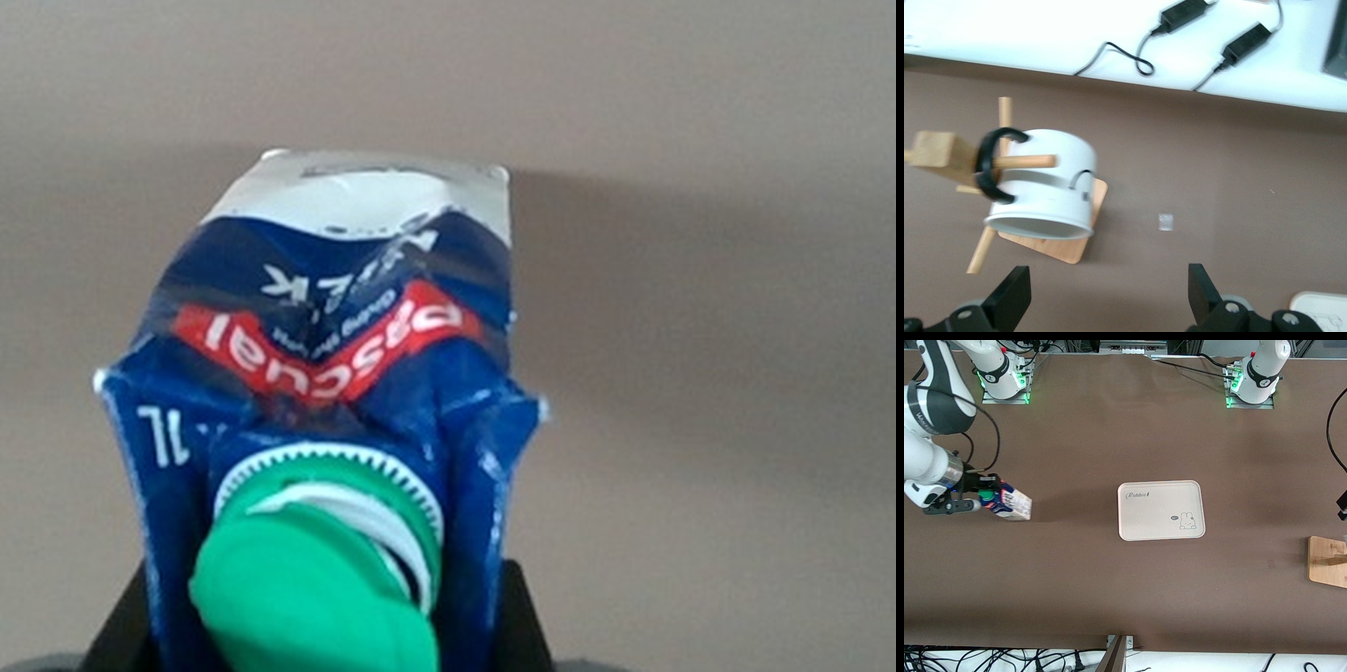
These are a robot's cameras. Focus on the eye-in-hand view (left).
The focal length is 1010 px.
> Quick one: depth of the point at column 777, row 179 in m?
0.389m.
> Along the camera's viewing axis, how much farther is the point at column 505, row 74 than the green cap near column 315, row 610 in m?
0.261m.
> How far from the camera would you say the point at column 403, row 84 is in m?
0.387m.
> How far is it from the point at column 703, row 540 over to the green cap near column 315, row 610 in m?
0.351m.
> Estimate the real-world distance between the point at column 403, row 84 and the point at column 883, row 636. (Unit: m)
0.314m.
